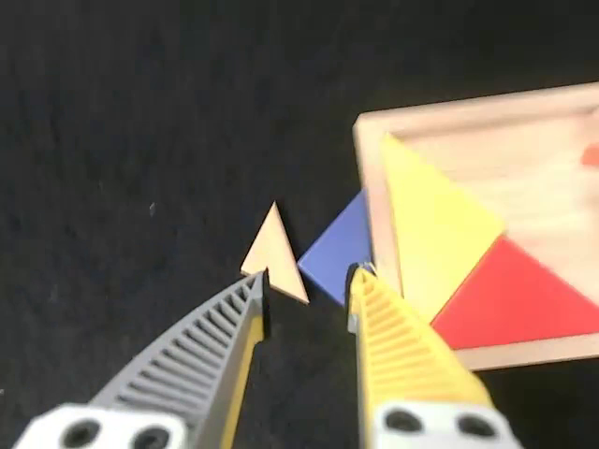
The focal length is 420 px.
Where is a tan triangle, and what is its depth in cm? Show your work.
Position in the image: (275, 255)
Edge pixels: (240, 269), (292, 252)
Apparent span = sqrt((292 - 240)**2 + (269 - 252)**2) = 55 px
Real span ~ 2.6 cm
Distance from the camera = focal length * real span / apparent span = 420 * 2.6 / 55 = 19.9 cm
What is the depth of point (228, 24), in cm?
20.6
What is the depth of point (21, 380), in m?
0.206
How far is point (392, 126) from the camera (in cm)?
19.9
